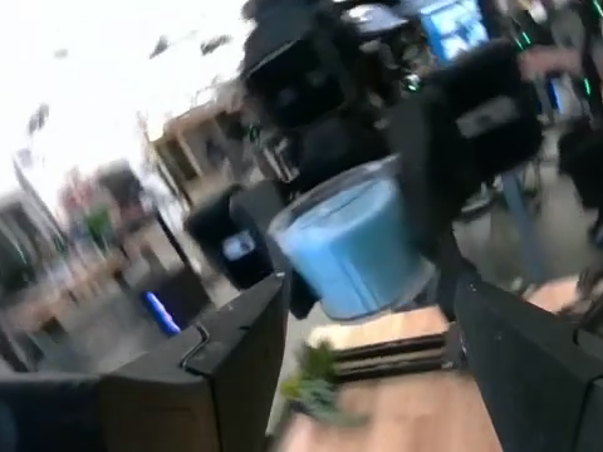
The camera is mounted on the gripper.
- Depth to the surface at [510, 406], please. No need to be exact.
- I'd estimate 8 centimeters.
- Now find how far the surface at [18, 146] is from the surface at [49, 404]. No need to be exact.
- Best guess: 418 centimeters.
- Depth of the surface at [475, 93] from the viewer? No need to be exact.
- It's 18 centimeters away.
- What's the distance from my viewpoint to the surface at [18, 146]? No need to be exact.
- Roughly 351 centimeters from the viewpoint.
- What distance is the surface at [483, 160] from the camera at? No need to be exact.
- It's about 18 centimeters away.
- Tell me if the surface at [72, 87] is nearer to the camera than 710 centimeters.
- yes
